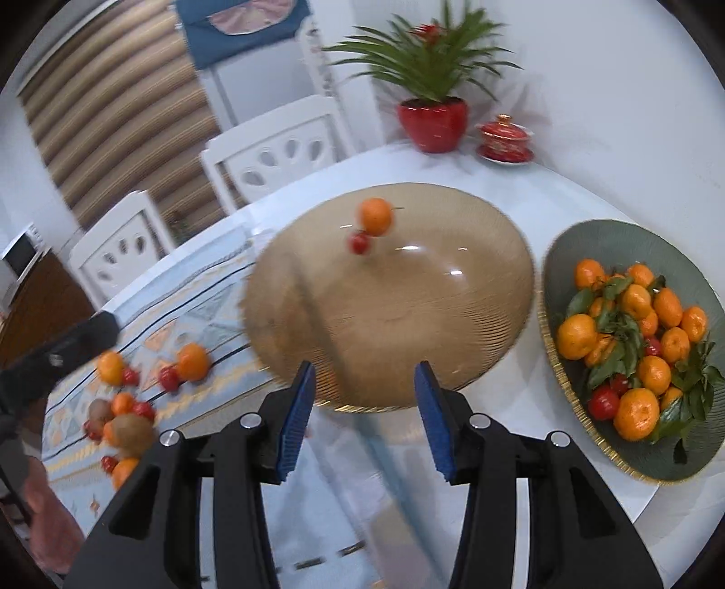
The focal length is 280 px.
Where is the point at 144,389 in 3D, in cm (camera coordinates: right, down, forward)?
(-29.9, 12.3, 28.1)

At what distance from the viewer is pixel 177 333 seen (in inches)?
12.82

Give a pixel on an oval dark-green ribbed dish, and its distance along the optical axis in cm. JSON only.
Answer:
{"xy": [567, 254], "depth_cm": 21.6}

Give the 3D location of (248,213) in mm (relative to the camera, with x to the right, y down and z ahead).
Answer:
(-241, -181, 539)

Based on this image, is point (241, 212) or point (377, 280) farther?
point (241, 212)

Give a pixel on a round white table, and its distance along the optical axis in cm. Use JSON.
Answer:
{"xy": [521, 181], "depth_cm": 40.8}

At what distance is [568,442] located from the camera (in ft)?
0.192

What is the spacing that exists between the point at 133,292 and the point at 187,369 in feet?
1.302

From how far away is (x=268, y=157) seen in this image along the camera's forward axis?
610mm

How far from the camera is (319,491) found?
17.7 centimetres

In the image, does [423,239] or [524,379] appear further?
[423,239]

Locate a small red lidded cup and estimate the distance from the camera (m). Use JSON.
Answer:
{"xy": [504, 136], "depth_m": 0.387}

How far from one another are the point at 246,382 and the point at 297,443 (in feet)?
0.665

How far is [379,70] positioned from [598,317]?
579 mm

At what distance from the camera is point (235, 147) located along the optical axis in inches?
21.91

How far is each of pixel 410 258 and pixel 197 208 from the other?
175.6cm

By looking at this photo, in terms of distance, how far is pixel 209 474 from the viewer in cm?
6.3

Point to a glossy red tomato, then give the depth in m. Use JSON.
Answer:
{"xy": [360, 243], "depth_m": 0.323}

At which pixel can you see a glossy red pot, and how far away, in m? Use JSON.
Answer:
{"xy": [433, 120], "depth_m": 0.455}

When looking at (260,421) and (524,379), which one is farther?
(524,379)

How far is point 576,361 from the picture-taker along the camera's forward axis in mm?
191

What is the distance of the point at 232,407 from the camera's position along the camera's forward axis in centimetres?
24.2
